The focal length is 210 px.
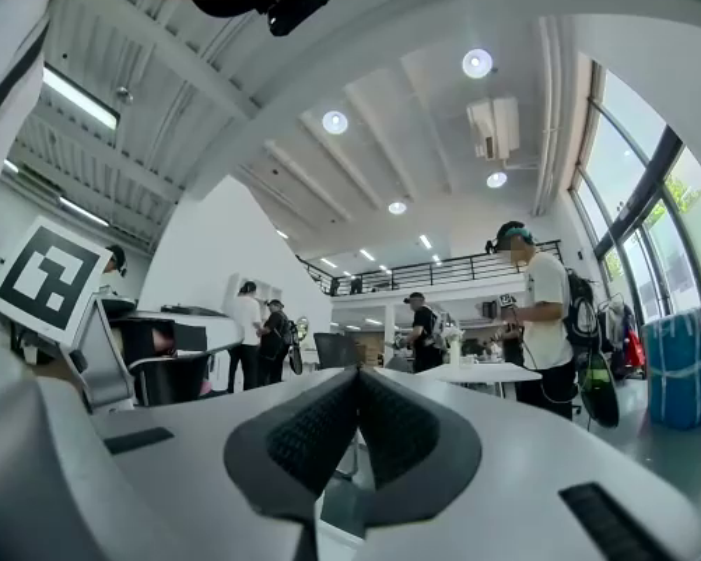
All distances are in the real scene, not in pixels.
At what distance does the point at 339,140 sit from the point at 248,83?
167.61 inches

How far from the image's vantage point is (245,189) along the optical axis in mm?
3623

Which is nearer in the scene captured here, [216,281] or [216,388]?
[216,388]

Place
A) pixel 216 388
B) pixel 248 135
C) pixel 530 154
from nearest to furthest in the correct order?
pixel 248 135 → pixel 216 388 → pixel 530 154

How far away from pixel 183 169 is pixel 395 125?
14.440 feet

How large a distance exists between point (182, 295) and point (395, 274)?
548.4cm

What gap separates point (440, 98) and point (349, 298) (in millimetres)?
5905

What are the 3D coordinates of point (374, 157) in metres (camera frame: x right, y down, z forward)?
(0.619, -3.325, 5.128)

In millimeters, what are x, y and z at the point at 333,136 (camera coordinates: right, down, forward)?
(-465, -3633, 4654)

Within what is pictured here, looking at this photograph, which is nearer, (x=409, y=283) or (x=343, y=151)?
(x=343, y=151)

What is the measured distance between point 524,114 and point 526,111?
0.296ft

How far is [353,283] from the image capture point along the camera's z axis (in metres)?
7.252

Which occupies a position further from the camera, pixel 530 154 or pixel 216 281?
pixel 530 154

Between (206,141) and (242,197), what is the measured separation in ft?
6.593

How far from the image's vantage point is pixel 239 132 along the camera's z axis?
53.12 inches

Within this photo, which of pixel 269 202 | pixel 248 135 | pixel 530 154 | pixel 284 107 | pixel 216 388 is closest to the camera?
pixel 284 107

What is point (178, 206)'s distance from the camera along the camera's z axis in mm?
2026

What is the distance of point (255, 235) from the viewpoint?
146.72 inches

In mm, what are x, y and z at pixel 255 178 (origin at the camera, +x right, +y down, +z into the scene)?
(-2968, -3096, 5797)

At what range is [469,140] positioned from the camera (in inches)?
157.25

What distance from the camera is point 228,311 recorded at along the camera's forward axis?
295.6 cm

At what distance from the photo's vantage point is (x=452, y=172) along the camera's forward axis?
4.982 m

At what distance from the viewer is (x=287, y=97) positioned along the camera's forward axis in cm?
109.0
